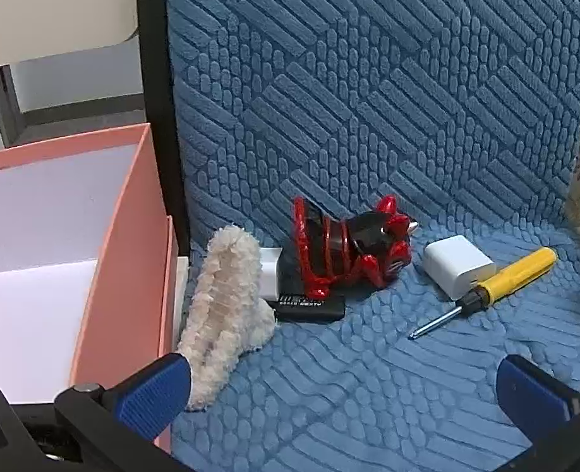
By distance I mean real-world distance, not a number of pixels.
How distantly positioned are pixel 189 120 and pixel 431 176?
0.648 feet

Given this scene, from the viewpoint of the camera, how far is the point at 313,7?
31.1 centimetres

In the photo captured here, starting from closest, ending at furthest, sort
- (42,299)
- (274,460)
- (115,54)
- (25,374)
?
(274,460), (25,374), (42,299), (115,54)

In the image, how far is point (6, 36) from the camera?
324 millimetres

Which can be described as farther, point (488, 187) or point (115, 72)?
point (115, 72)

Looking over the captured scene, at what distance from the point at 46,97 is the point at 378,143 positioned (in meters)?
1.808

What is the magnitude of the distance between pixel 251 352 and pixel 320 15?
9.39 inches

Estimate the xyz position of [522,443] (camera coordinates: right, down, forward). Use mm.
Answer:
(133, 120, 232)

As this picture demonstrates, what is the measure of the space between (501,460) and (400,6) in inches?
12.19

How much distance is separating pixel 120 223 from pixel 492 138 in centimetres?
29.5

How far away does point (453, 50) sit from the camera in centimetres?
32.9

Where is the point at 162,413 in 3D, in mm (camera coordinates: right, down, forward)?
(-35, 47, 118)

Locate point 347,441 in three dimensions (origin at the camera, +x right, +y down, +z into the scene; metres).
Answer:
(0.030, 0.115, 0.247)

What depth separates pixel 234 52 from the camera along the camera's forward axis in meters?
0.326

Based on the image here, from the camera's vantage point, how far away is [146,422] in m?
0.110

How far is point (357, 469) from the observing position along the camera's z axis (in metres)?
0.232

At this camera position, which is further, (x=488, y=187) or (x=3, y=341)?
(x=488, y=187)

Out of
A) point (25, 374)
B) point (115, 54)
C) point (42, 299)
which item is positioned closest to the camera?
point (25, 374)

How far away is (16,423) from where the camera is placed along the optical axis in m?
0.075

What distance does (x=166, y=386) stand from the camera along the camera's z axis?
4.78 inches

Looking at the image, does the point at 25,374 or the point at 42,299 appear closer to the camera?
the point at 25,374

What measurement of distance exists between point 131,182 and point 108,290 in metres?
0.088

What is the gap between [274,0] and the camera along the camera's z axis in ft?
1.011
